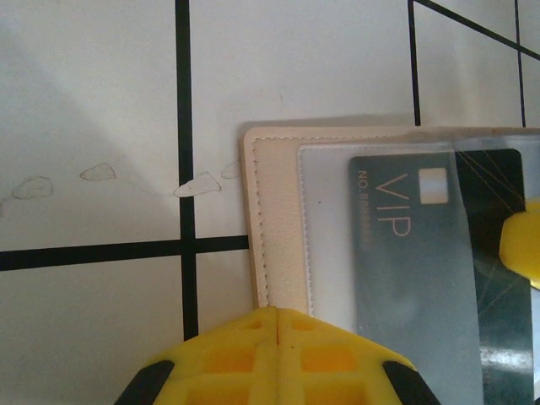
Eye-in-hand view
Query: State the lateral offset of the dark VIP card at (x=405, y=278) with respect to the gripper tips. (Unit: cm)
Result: That's 4.4 cm right.
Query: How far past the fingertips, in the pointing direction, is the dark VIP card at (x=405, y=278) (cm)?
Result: Still 2.0 cm.
